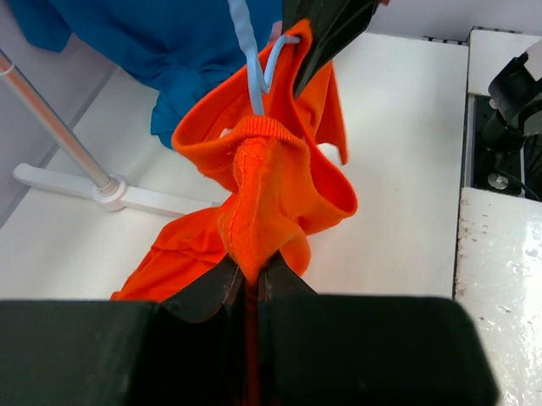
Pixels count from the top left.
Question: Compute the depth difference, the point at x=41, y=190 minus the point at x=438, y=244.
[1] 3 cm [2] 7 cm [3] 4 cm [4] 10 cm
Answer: [4] 10 cm

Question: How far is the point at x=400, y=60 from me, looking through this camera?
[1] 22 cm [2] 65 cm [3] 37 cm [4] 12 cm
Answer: [2] 65 cm

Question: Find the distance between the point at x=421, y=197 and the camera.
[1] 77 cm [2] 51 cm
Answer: [2] 51 cm

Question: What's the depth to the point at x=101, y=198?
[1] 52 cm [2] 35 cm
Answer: [1] 52 cm

